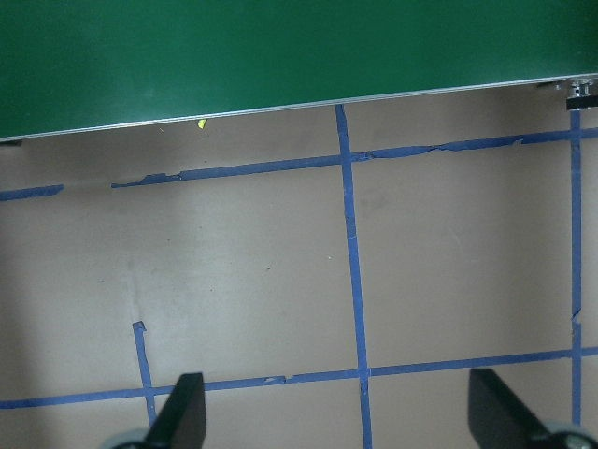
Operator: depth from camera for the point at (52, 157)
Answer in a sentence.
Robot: In camera coordinates, the point at (52, 157) has a depth of 18.0 in.
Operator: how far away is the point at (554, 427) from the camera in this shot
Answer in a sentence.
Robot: Looking through the camera, the point at (554, 427) is about 19.5 in away.
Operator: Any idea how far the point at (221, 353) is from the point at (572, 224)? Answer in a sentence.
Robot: From the point at (221, 353) to the point at (572, 224) it is 16.1 in.
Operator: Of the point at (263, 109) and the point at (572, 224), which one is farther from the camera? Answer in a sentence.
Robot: For the point at (572, 224) versus the point at (263, 109), the deeper object is the point at (572, 224).
